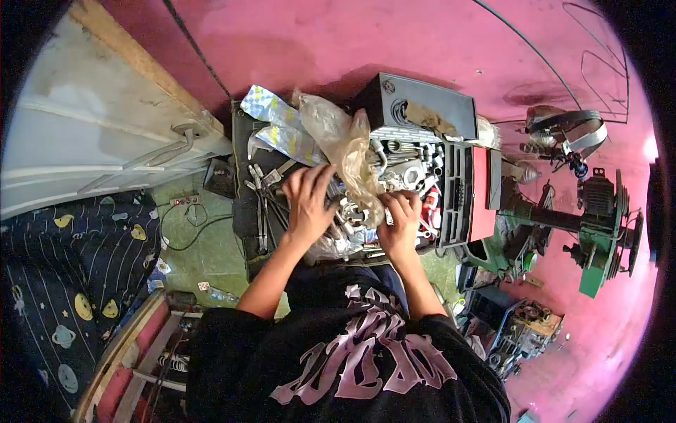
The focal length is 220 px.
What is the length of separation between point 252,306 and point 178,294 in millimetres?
1265

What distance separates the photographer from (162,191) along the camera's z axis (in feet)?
3.597

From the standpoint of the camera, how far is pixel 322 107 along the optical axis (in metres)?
0.466

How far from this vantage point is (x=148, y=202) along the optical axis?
1032 millimetres

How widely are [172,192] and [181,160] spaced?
1.906 feet

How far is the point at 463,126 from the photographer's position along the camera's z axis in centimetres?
45.1

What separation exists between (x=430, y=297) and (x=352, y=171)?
0.961 ft

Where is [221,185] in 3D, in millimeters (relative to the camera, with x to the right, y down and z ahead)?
(-536, -128, 950)

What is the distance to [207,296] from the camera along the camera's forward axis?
3.992ft

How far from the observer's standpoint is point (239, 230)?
0.561 m

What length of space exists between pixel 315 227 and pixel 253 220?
0.798ft

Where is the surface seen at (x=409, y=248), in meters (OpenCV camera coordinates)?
(0.142, 0.067, 0.381)

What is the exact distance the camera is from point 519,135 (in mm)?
1172

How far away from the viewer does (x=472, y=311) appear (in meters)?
1.762

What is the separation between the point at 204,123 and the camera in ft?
1.242

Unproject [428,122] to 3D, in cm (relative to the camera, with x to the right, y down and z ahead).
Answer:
(20.7, -19.3, 40.5)
